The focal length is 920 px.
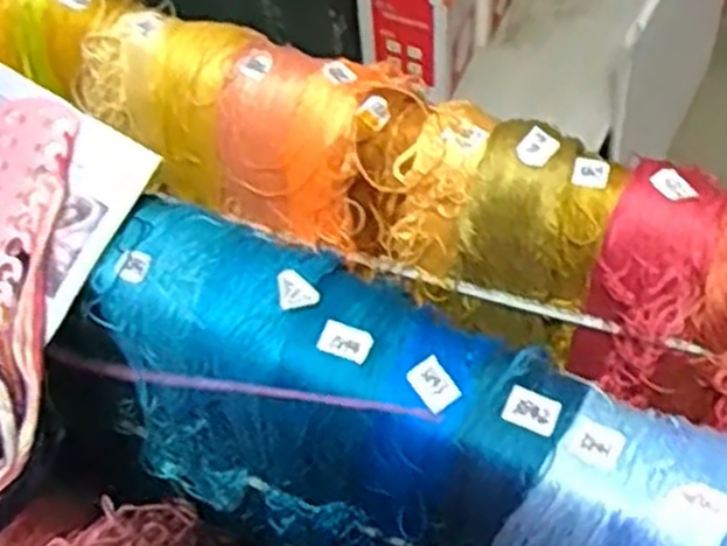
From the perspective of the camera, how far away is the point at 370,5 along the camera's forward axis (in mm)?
1298

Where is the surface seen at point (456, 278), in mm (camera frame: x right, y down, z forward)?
(74, 5, 716)

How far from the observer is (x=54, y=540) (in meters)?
0.520

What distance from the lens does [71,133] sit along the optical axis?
0.563 metres

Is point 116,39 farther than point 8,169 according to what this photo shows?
Yes

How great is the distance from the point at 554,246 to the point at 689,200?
0.096 m

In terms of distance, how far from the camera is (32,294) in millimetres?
545

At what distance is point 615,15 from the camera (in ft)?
4.952

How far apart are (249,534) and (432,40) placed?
0.806m

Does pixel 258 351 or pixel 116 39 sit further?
pixel 116 39

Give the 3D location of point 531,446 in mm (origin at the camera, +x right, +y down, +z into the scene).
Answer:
(89, 92, 475)

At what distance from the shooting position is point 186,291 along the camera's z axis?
52.7 cm

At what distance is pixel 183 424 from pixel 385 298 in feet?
0.598

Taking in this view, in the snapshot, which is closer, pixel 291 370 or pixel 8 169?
pixel 291 370

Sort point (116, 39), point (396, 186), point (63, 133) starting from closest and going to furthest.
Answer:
1. point (63, 133)
2. point (396, 186)
3. point (116, 39)

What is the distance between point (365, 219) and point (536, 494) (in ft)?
0.990

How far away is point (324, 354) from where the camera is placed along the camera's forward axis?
0.504m

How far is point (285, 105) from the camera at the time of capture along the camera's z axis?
683mm

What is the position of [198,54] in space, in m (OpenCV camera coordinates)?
(-0.121, -0.162, 0.707)

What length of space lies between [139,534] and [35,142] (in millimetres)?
239

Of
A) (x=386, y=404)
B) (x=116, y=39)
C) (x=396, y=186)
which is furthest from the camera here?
(x=116, y=39)

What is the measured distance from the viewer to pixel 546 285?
0.669m

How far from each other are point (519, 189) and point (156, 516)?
31.8cm
